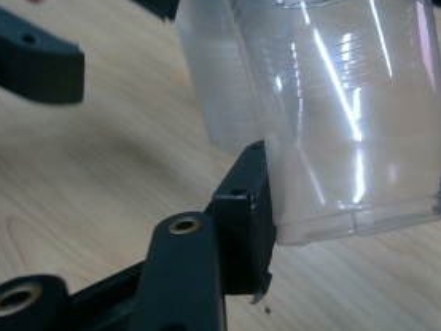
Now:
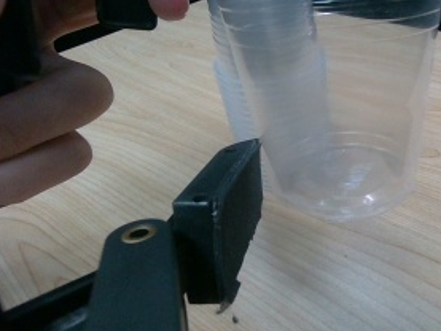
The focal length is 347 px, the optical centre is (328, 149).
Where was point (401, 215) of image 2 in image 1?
hidden
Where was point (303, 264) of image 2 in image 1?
hidden
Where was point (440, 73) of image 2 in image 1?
hidden
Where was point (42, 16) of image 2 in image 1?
out of view
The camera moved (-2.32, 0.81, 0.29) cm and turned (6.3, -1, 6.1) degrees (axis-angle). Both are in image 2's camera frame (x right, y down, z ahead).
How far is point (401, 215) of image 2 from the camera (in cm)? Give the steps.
Match in image 1: hidden, so can't triangulate
Depth ≈ 23.2 cm
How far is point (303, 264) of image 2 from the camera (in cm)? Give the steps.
Match in image 1: hidden, so can't triangulate
Depth ≈ 20.7 cm
